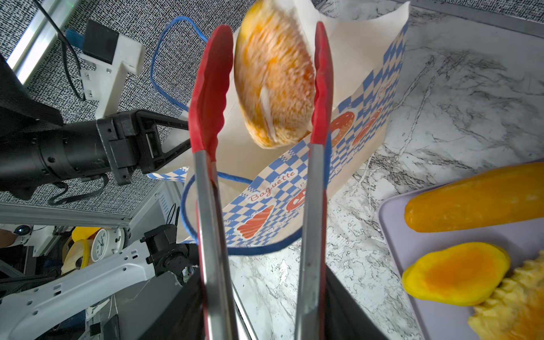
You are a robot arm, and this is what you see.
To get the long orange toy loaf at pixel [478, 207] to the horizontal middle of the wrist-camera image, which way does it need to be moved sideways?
Left
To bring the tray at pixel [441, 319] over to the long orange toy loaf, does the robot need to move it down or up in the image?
Up
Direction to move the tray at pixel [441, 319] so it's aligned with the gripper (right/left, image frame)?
Left
